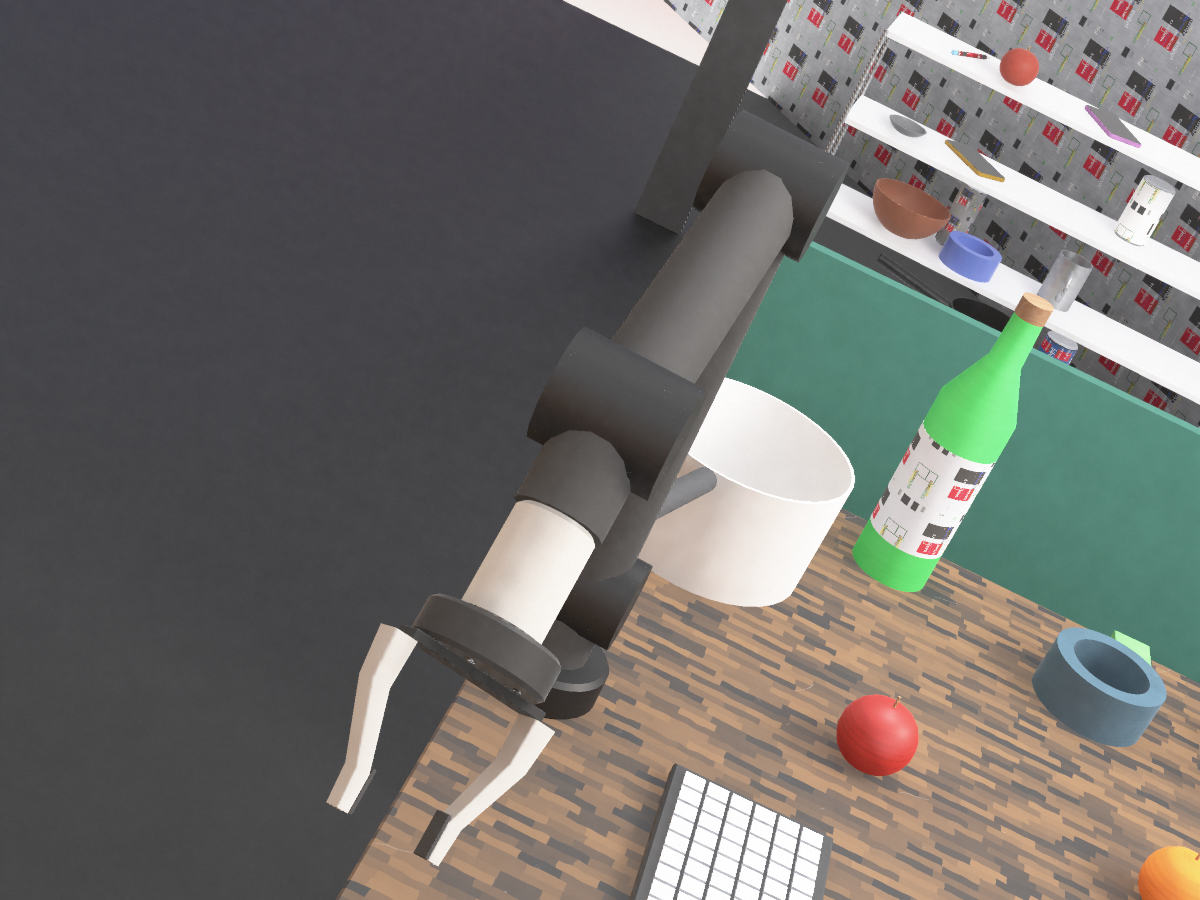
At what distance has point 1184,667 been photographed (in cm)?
231.6

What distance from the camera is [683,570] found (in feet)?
5.532

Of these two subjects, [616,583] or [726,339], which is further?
[616,583]

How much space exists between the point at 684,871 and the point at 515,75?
4.328 meters

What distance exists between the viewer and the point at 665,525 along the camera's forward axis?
1679mm

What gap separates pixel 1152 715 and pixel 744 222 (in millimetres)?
787

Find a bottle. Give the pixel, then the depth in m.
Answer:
(949, 459), 1.782 m

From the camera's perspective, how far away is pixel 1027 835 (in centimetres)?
158.0

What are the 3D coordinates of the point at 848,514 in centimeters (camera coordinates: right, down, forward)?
(24.6, 6.4, 194.1)

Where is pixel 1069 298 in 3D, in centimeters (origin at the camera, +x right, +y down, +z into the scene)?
(90.4, -29.2, 378.2)

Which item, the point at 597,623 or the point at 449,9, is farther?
the point at 449,9

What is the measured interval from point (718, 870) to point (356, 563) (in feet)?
6.013

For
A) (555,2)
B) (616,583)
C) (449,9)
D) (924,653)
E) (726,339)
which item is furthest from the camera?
(555,2)

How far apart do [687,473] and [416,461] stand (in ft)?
6.200

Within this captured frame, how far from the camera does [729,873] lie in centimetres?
135.9

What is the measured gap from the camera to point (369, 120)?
186.75 inches

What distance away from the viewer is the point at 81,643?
8.859ft

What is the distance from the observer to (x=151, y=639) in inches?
108.92
